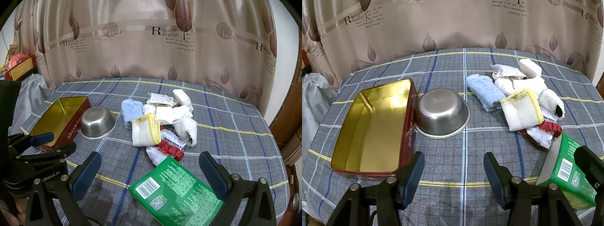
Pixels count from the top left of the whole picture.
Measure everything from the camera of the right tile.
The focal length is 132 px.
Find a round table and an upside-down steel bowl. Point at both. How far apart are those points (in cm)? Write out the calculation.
Round table: at (464, 142), depth ≈ 24.4 cm
Upside-down steel bowl: at (441, 112), depth ≈ 24.4 cm
Gap across the image ≈ 7.0 cm
Depth gap = 24.4 - 24.4 = 0.0 cm
Straight-line distance = sqrt(gap across the image^2 + depth gap^2) = sqrt(7.0^2 + 0.0^2) = 7.0 cm
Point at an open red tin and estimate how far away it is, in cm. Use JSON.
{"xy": [369, 129], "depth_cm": 27.7}
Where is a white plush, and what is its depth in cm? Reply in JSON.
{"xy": [548, 97], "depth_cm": 24.5}
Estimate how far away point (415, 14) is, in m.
0.350
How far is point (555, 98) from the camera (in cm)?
23.3
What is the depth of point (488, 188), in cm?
18.6
